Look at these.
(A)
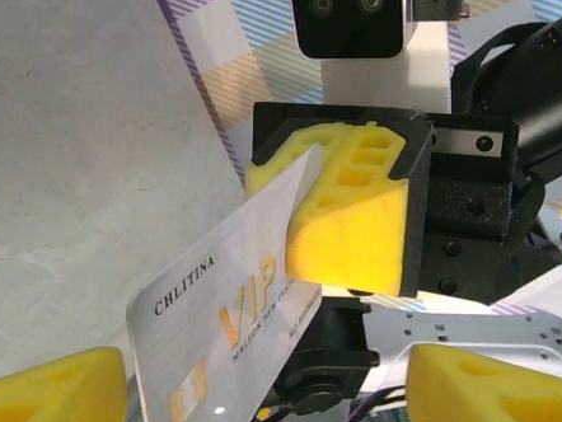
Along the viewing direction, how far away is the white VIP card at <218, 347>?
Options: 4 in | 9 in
4 in
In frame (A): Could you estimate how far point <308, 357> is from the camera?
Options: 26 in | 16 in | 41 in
16 in
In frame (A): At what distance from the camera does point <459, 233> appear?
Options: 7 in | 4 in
7 in
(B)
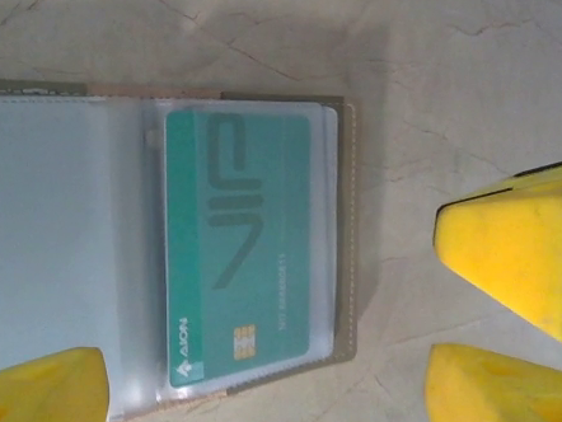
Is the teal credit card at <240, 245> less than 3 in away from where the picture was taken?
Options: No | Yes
No
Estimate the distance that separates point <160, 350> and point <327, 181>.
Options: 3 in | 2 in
3 in
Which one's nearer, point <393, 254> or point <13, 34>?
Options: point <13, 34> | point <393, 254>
point <13, 34>
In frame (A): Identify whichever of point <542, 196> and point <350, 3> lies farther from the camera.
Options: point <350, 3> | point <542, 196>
point <542, 196>
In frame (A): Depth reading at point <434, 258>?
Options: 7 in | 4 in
7 in
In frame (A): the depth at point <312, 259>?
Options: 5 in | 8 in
5 in
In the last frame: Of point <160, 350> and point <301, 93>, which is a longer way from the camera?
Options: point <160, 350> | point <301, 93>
point <301, 93>
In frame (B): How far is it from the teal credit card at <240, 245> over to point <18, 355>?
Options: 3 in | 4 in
3 in
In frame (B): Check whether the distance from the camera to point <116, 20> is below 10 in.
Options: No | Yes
Yes
